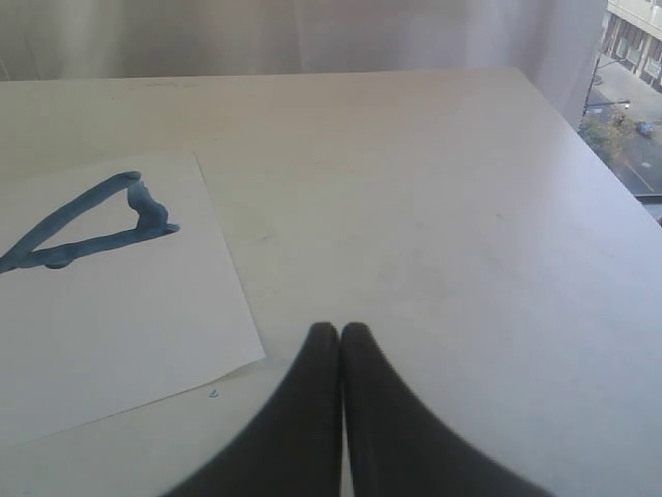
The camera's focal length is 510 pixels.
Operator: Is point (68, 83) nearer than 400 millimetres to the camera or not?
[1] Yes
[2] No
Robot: 2
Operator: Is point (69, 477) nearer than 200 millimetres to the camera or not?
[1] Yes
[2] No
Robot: 2
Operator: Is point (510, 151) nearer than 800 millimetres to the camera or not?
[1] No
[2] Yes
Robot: 2
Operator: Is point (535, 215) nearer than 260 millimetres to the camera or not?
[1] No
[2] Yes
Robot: 1
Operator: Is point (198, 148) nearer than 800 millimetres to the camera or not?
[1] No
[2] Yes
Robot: 2
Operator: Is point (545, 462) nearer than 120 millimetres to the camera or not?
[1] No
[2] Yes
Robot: 1
